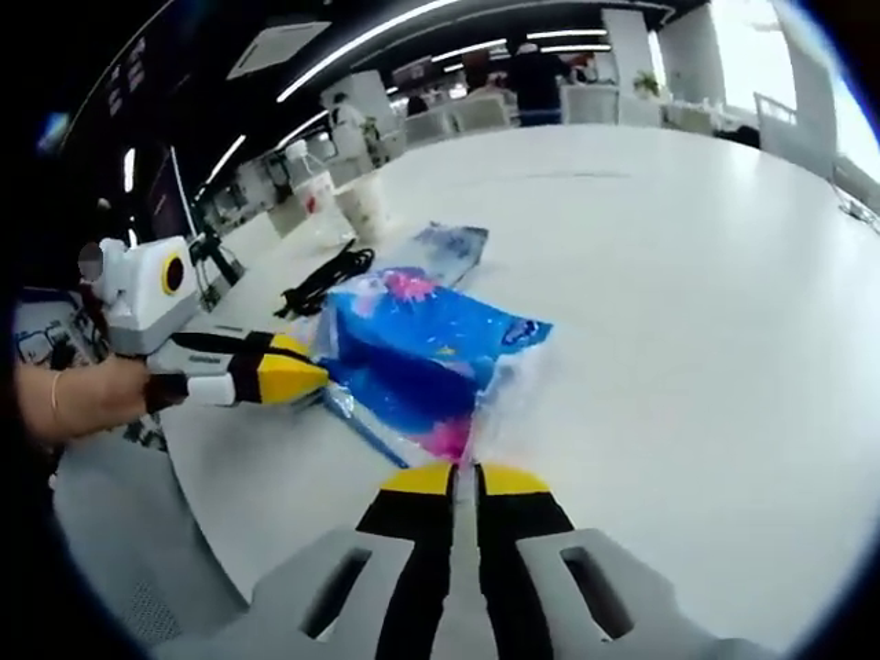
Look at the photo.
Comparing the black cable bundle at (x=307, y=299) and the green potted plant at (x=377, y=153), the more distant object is the green potted plant.
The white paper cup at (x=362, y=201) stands 78 mm high.
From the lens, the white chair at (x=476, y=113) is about 1938 mm away.
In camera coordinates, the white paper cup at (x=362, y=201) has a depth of 317 mm.
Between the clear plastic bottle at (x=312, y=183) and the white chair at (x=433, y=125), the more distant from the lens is the white chair.
